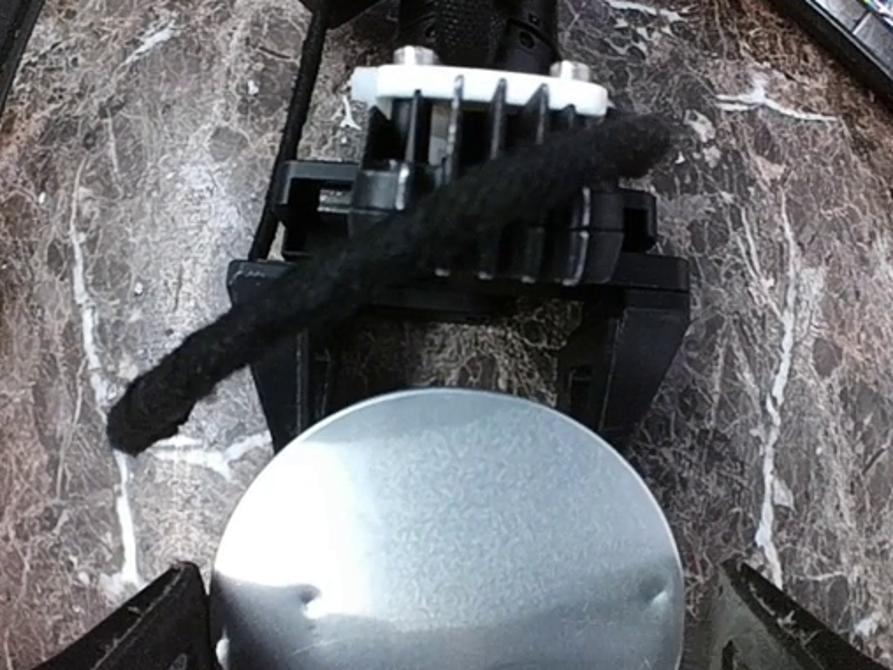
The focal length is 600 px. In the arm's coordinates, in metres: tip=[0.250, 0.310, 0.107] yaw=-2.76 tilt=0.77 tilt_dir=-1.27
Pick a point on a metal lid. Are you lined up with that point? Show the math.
Metal lid: pixel (447, 553)
Spot straight below the gripper: (458, 603)
Error right in the picture ≈ -0.002 m
Error up in the picture ≈ 0.008 m
Picture right, in the arm's axes = (cos(yaw), sin(yaw)) = (cos(-2.76), sin(-2.76)) = (-0.928, -0.372)
Picture up, in the arm's axes = (-sin(yaw), cos(yaw)) = (0.372, -0.928)
Move = error right × picture right + error up × picture up = -0.002 × (-0.928, -0.372) + 0.008 × (0.372, -0.928) = (0.005, -0.007) m
New position = tip + move = (0.250, 0.310) + (0.005, -0.007) = (0.255, 0.303) m
Distance to move = √(0.005² + (-0.007)²) = 0.009 m
Lined up (within 0.02 m)? 0.009 < 0.02, so yes
